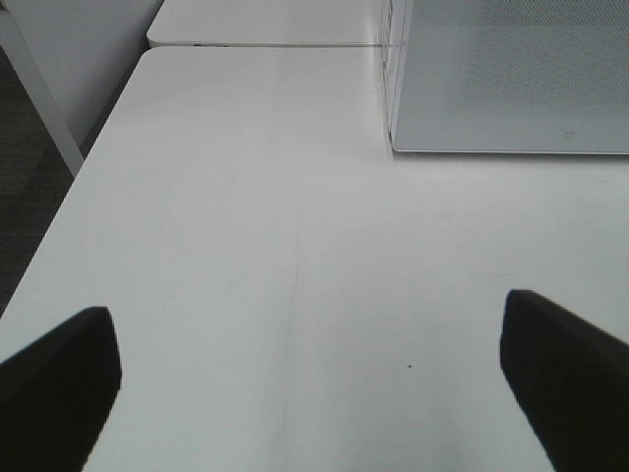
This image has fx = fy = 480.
Q1. In the actual world, the table at column 296, row 247 is how far from point column 265, row 59 (centimeters)? Tell me briefly.
A1. Just about 34.8 cm.

Q2. From this vantage point, how far off is the table at column 296, row 247 (centimeters)? Tell me briefly.
A2. Its depth is about 46.7 cm.

Q3. Of point column 181, row 124 and point column 621, row 279, which has the smaller depth? Tell me briefly.
A3. point column 621, row 279

Q4. Give an estimate of the distance between point column 479, row 169 and point column 175, row 128. I need it in centimeters. Tell me briefly.
A4. I'd say 36.1 cm.

